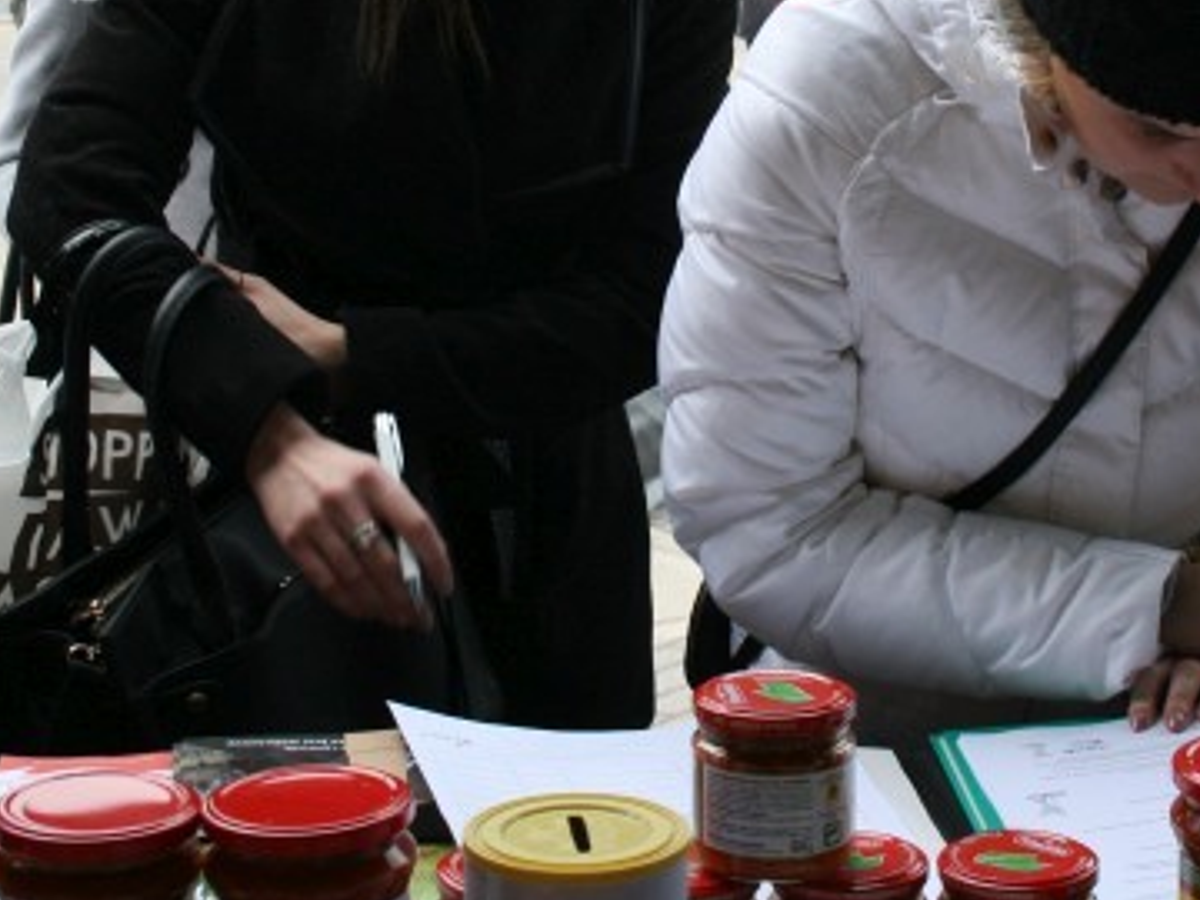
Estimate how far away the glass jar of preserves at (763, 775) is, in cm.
117.0
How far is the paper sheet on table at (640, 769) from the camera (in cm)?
144.3
